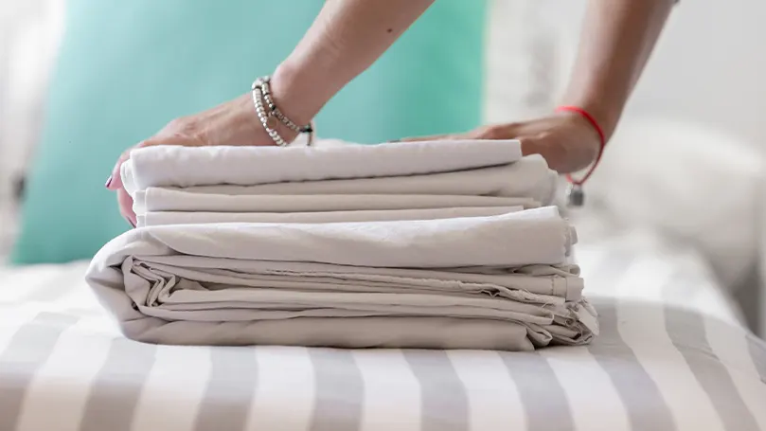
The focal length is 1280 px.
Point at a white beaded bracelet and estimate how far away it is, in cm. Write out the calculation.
Pixel: (275, 113)
Opposite edges: (252, 85), (307, 145)
Size in pixels = √((307 − 252)² + (145 − 85)²) = 81 px
Physical size ≈ 5.7 cm
Distance from the camera = focal length × physical size / size in pixels = 1280 × 5.7 / 81 = 90.1 cm
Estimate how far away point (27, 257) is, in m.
1.172
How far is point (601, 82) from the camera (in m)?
0.970
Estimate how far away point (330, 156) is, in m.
0.790
